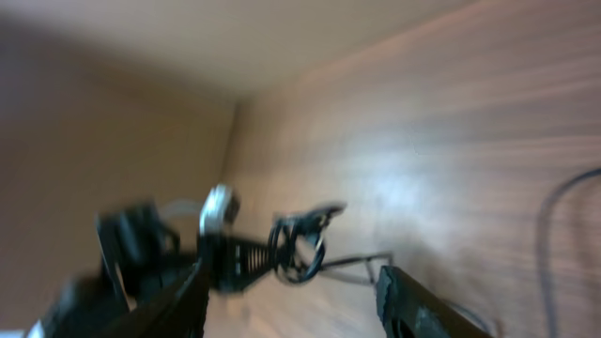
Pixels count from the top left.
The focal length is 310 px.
Prompt: Please give distance of the spot at x=267, y=77 from the spot at x=249, y=284. Give it in metres. Round it. Just the number.
Response: 0.62

Prompt: What's nearer the camera in this picture, the spot at x=254, y=97 or the spot at x=405, y=256?
Response: spot at x=405, y=256

Prompt: How far off is the spot at x=519, y=152 from whoever took this picture, in metres? Round it. Just the number.
Response: 0.38

Prompt: Give me the depth of the spot at x=249, y=284. Give it in metres. Round it. Just the number.
Response: 0.37

Prompt: Report the depth value at the spot at x=326, y=193. Give it in metres. Round it. Just the number.
Response: 0.63

